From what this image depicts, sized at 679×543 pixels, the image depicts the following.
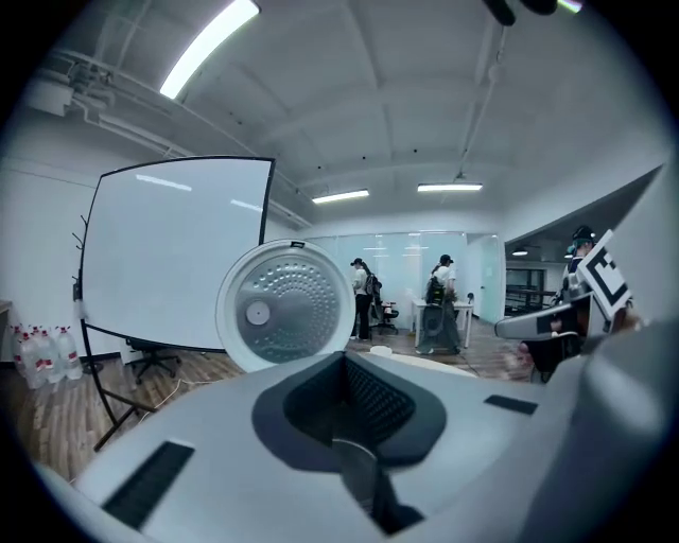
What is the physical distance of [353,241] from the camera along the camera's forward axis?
4.19 metres

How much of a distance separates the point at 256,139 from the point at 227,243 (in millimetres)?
3240

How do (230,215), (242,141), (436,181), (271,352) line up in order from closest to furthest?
(271,352)
(230,215)
(242,141)
(436,181)

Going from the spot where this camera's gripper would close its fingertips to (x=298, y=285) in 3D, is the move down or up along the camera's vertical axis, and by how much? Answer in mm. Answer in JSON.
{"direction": "up", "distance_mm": 31}

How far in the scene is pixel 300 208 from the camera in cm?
438.3

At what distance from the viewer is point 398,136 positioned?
2288 millimetres

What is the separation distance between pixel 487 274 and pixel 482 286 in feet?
1.40

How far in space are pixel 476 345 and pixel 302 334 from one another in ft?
11.25

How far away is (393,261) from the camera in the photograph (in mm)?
3825

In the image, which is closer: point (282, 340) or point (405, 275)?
point (282, 340)

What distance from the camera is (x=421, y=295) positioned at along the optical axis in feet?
11.59

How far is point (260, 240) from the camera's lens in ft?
2.04

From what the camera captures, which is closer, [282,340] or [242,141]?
[282,340]

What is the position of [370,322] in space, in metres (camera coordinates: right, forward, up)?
(0.741, 3.676, -1.162)

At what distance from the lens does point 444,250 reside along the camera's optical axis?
3.41 metres

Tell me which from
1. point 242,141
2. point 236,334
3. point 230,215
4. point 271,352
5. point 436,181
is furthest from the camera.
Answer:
point 436,181

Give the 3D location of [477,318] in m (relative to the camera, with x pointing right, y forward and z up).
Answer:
(4.103, 3.788, -1.323)

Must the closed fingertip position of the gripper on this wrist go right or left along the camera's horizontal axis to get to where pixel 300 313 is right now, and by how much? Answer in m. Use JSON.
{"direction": "left", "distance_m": 0.081}

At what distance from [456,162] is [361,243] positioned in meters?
2.86

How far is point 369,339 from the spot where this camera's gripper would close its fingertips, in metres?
3.12

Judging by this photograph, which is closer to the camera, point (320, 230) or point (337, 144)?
point (337, 144)

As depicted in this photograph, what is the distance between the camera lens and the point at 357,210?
419.3 cm

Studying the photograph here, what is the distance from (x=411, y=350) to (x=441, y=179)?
3841 millimetres

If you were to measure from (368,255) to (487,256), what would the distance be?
3224mm

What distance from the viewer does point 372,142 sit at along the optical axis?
8.286 ft

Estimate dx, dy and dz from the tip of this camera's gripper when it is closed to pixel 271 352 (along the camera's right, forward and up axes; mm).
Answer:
(-130, 145, -86)

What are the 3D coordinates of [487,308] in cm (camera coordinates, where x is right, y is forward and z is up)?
(396.1, 333.8, -91.0)
